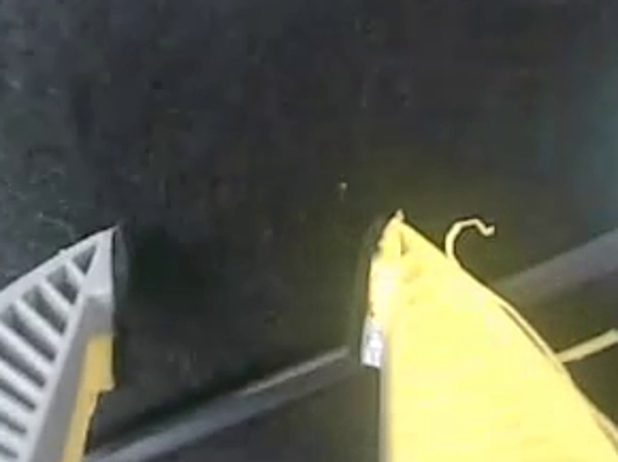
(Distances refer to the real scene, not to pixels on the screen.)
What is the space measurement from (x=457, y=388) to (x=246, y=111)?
0.046m

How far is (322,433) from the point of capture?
0.133 metres

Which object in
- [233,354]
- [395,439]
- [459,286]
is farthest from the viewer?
[233,354]

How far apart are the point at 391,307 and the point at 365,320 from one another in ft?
0.070

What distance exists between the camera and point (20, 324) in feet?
0.338

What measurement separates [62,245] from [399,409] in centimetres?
5.2

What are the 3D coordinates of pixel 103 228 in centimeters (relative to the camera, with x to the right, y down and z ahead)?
(-2.6, 0.0, 12.3)

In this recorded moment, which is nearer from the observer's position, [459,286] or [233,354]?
[459,286]

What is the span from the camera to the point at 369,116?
124 mm

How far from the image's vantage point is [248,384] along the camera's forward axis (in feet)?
0.428

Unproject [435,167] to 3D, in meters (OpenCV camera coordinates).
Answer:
(0.016, -0.008, 0.127)

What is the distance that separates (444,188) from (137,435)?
0.052 metres

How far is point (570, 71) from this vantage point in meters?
0.126

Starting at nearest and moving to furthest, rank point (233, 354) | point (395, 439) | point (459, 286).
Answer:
point (395, 439), point (459, 286), point (233, 354)

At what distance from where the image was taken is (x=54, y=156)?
120mm

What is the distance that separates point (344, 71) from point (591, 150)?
0.034 metres

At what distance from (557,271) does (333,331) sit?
1.19 inches

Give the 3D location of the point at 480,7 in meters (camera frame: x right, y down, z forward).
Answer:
(0.022, -0.028, 0.123)

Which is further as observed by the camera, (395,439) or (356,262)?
(356,262)

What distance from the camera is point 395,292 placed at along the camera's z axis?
0.108 meters

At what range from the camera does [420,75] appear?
0.406ft

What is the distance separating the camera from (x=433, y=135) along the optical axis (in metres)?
0.126
